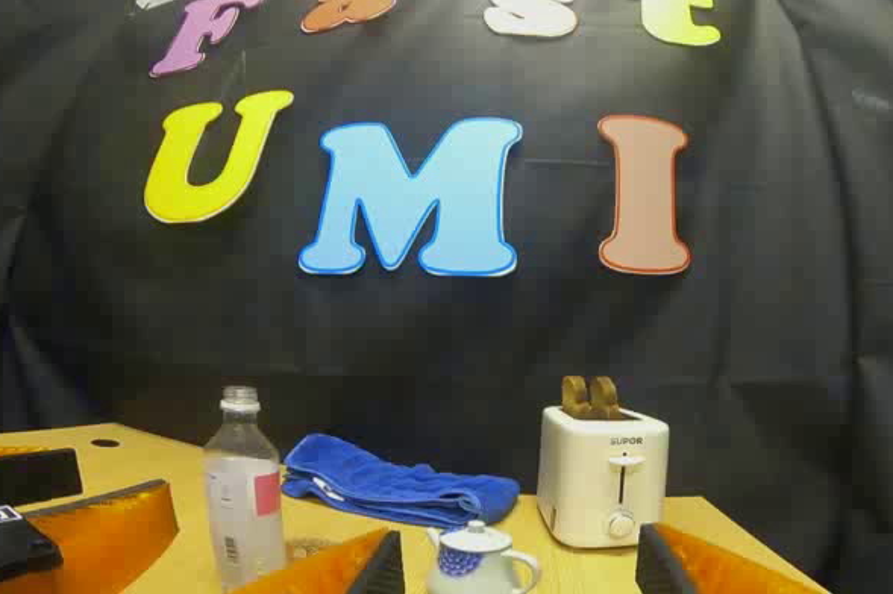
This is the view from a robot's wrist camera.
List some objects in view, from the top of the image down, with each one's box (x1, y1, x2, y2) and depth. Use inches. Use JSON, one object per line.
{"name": "yellow letter U", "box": [144, 89, 294, 224], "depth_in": 27.6}
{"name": "brown letter I", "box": [597, 115, 690, 274], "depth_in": 29.2}
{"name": "blue letter M", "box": [299, 118, 522, 276], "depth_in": 28.9}
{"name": "clear plastic bottle", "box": [205, 386, 285, 591], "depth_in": 11.2}
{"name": "white toaster", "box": [537, 406, 669, 549], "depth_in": 18.5}
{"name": "blue towel", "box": [284, 433, 519, 527], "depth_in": 25.1}

